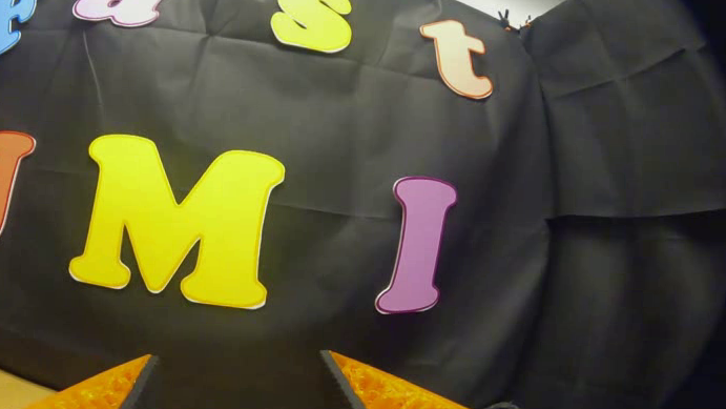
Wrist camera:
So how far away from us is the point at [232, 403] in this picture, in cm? 54.4 cm, roughly.
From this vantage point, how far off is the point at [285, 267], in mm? Somewhere near 576 mm.
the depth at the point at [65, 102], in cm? 44.3 cm from the camera.
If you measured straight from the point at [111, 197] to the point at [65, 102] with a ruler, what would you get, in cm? Just about 26.6 cm.
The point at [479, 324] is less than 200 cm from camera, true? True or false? True.
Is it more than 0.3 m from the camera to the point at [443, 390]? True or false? True.
